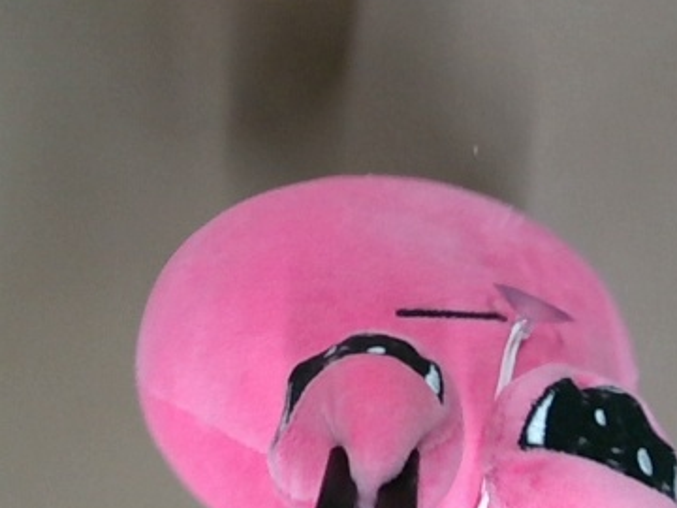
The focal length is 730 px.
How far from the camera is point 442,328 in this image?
19.3 centimetres

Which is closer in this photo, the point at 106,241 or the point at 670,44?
the point at 670,44

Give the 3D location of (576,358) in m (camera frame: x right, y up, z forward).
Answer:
(0.063, -0.028, 0.188)

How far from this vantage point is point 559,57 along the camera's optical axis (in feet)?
1.613

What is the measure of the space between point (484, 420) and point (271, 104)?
1.266 ft

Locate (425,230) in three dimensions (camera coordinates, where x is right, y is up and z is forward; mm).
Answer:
(26, 7, 210)

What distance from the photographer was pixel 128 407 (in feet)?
1.845

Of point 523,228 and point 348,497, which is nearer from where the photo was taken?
point 348,497

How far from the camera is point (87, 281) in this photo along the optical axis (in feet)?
1.826

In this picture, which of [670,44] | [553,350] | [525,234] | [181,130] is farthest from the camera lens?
[181,130]

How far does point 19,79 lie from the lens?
54.7 centimetres

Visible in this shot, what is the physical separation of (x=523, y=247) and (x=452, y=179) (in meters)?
0.310

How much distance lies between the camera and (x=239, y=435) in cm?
20.5

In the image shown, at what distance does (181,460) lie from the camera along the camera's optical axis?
0.703 ft

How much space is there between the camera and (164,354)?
22.5cm

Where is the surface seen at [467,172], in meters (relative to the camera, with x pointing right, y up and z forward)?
(0.092, 0.058, 0.509)

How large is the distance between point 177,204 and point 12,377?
0.596 feet

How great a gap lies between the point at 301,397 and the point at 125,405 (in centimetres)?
42.9

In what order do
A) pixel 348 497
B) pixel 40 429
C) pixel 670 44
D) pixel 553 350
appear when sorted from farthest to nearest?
pixel 40 429
pixel 670 44
pixel 553 350
pixel 348 497

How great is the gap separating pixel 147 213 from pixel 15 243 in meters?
0.101

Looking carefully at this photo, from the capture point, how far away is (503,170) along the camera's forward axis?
19.90 inches

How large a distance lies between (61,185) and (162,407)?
0.375 metres

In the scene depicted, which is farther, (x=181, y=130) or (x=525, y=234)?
(x=181, y=130)
